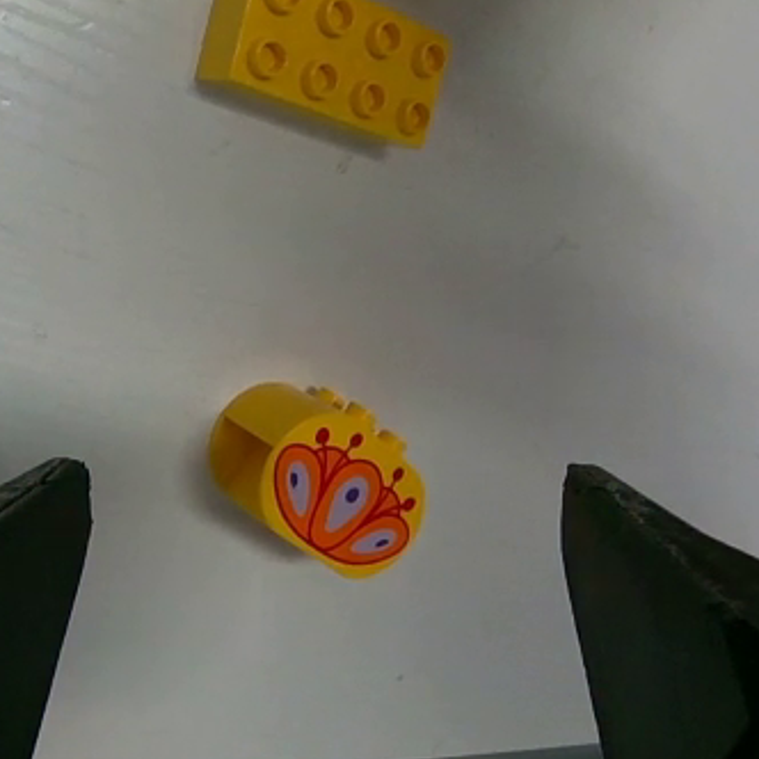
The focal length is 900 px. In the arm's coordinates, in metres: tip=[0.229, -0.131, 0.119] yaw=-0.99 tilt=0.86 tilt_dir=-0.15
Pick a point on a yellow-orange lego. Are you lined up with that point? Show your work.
Yellow-orange lego: pixel (302, 458)
Spot straight below the gripper: (79, 352)
Gap right in the image ≈ 0.048 m
Gap up in the image ≈ -0.030 m
Image right, in the arm's axes = (cos(yaw), sin(yaw)) = (cos(-0.99), sin(-0.99)) = (0.549, -0.836)
Image up, in the arm's axes = (-sin(yaw), cos(yaw)) = (0.836, 0.549)
Move = gap right · image right + gap up · image up = 0.048 · (0.549, -0.836) + (-0.030) · (0.836, 0.549) = (0.001, -0.057) m
Goal = tip + move = (0.229, -0.131) + (0.001, -0.057) = (0.230, -0.188) m
Length of the move = √(0.001² + (-0.057)²) = 0.057 m
Lined up (within 0.02 m)? 0.057 ≥ 0.02, so no
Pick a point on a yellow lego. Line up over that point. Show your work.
Yellow lego: pixel (291, 40)
Spot straight below the gripper: (79, 352)
Gap right in the image ≈ 0.051 m
Gap up in the image ≈ 0.076 m
Image right, in the arm's axes = (cos(yaw), sin(yaw)) = (cos(-0.99), sin(-0.99)) = (0.549, -0.836)
Image up, in the arm's axes = (-sin(yaw), cos(yaw)) = (0.836, 0.549)
Move = gap right · image right + gap up · image up = 0.051 · (0.549, -0.836) + 0.076 · (0.836, 0.549) = (0.092, -0.001) m
Goal = tip + move = (0.229, -0.131) + (0.092, -0.001) = (0.321, -0.132) m
Length of the move = √(0.092² + (-0.001)²) = 0.092 m
Lined up already (within 0.02 m)? 0.092 ≥ 0.02, so no
